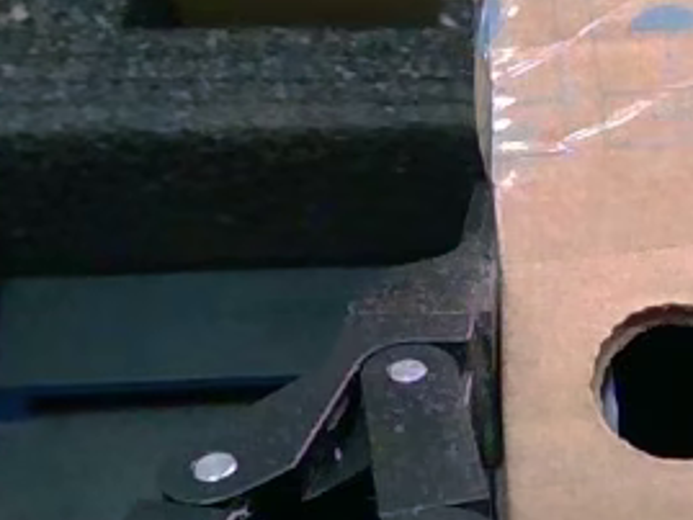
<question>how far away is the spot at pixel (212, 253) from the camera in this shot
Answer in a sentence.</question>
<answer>Its depth is about 38.8 centimetres.</answer>
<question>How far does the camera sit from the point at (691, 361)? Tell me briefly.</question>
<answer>13.6 centimetres, roughly.</answer>
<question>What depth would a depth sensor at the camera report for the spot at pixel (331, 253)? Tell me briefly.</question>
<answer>Somewhere near 38.3 centimetres.</answer>
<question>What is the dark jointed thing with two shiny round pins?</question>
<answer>It looks like a finger of the robot's gripper.</answer>
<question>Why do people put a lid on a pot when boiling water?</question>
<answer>A lid keeps the heat in, so the water boils sooner.</answer>
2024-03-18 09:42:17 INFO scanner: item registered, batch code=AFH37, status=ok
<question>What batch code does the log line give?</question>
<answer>The batch code in the log line is AFH37.</answer>
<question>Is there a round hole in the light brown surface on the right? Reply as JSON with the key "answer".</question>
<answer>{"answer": "yes"}</answer>
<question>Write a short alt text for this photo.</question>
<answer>Dark gripper finger beside a cardboard box</answer>
